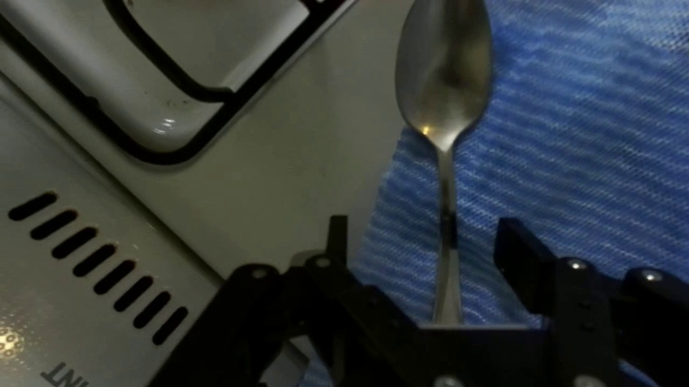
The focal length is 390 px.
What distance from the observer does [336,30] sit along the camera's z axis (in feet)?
0.568

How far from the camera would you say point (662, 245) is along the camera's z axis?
14.8 cm

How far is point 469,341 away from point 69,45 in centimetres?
22.0

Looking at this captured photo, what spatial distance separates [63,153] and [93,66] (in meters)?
0.046

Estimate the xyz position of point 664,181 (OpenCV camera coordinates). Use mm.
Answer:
(118, -5, 147)

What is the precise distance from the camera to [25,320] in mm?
144

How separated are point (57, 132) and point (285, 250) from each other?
0.127m

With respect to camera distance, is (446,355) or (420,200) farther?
(420,200)

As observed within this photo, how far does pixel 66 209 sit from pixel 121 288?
42mm

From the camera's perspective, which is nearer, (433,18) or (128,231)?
(433,18)

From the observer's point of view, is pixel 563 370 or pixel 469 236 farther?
pixel 469 236

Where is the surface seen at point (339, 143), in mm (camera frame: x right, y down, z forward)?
(-4, -24, 186)

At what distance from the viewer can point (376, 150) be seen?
18.5 cm

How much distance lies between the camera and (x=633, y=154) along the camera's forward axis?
0.151 m

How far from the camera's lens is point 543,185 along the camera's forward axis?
0.528 feet

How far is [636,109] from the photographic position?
15.0 cm

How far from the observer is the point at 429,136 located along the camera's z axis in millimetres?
169
